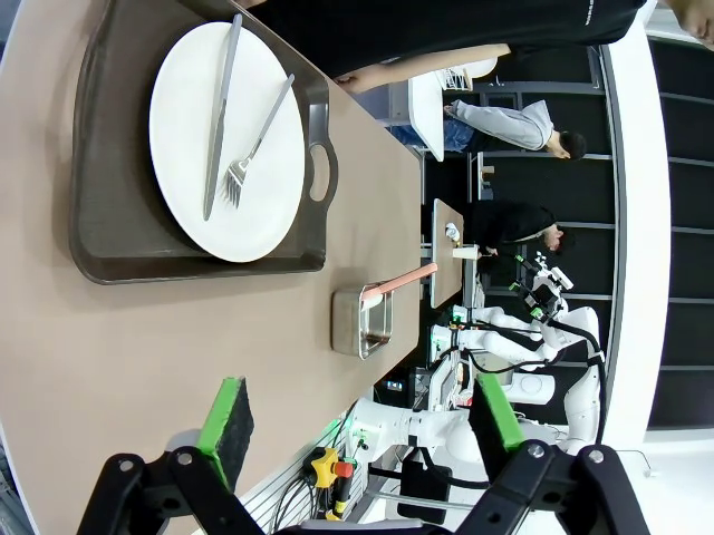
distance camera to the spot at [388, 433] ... 110.8 centimetres
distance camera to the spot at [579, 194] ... 416.1 centimetres
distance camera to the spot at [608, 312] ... 417.6 centimetres
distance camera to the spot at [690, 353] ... 371.4 centimetres
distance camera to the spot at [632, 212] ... 372.1 centimetres
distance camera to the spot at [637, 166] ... 362.0 centimetres
